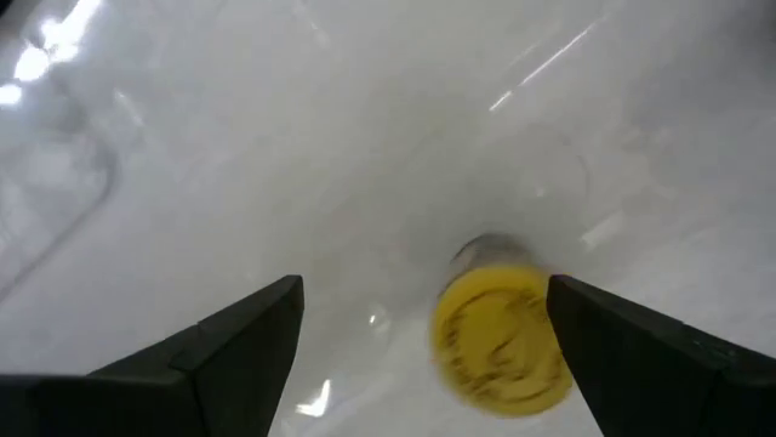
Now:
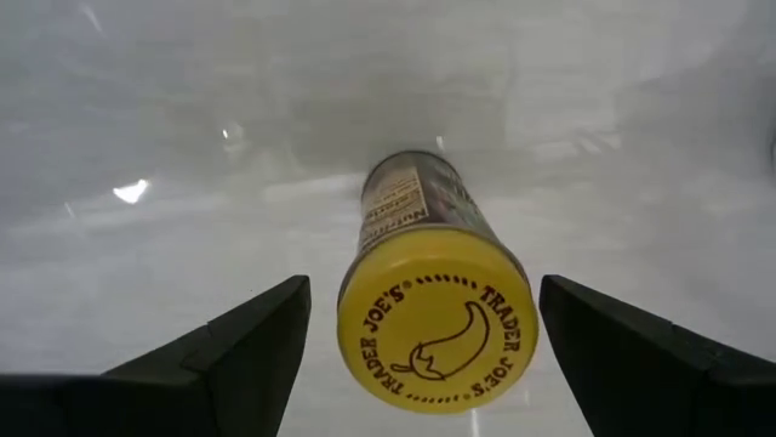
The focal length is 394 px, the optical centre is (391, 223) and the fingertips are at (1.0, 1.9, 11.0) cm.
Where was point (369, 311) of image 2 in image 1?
[448, 335]
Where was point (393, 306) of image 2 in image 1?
[462, 325]
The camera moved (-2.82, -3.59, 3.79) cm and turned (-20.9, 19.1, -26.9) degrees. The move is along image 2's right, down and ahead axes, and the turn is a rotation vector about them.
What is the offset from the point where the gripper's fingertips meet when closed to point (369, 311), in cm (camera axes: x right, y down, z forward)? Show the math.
Same point in image 1: (448, 335)
Lens distortion: small
Without the rotation = (448, 335) rotated by (20.9, -19.1, 26.9) degrees = (296, 175)
Shift in y = 175 − 311 = -136 px
Pixels from centre = 175 − 223 = -48 px
Depth = (focal length × move down − pixels from centre × move ahead) ÷ shift = (394 × (-3.59) − (-48) × 3.79) ÷ (-136) = (-1414.46 − (-181.92)) ÷ (-136) = -1232.54 ÷ (-136) = 9.1 cm
Right of the camera = (x − centre x) × depth ÷ focal length = (369 − 391) × 9.1 ÷ 394 = -0.5 cm
Down from the camera = (y − centre y) × depth ÷ focal length = (311 − 223) × 9.1 ÷ 394 = 2.0 cm
From the fingertips = (right, down, depth) − fingertips = (-0.5, 2.0, 9.1) − (1.0, 1.9, 11.0) = (-1.5, 0.1, -1.9) cm
Between the fingers? yes
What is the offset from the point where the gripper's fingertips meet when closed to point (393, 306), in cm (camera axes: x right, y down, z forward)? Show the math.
Same point in image 1: (462, 325)
Lens distortion: small
Without the rotation = (462, 325) rotated by (20.9, -19.1, 26.9) degrees = (313, 173)
Shift in y = 173 − 306 = -133 px
Pixels from centre = 173 − 223 = -50 px
Depth = (focal length × move down − pixels from centre × move ahead) ÷ shift = (394 × (-3.59) − (-50) × 3.79) ÷ (-133) = (-1414.46 − (-189.5)) ÷ (-133) = -1224.96 ÷ (-133) = 9.2 cm
Right of the camera = (x − centre x) × depth ÷ focal length = (393 − 391) × 9.2 ÷ 394 = 0.0 cm
Down from the camera = (y − centre y) × depth ÷ focal length = (306 − 223) × 9.2 ÷ 394 = 1.9 cm
From the fingertips = (right, down, depth) − fingertips = (0.0, 1.9, 9.2) − (1.0, 1.9, 11.0) = (-1.0, 0.0, -1.8) cm
Between the fingers? yes
